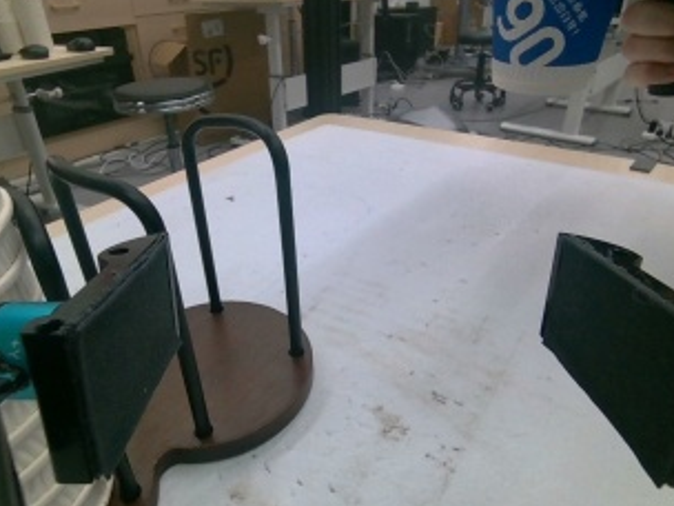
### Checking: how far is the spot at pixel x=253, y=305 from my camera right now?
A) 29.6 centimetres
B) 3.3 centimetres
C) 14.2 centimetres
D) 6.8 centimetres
A)

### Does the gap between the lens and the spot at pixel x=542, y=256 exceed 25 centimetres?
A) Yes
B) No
A)

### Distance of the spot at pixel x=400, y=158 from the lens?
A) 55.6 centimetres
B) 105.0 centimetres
A)

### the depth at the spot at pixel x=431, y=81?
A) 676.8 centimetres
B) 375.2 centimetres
B)

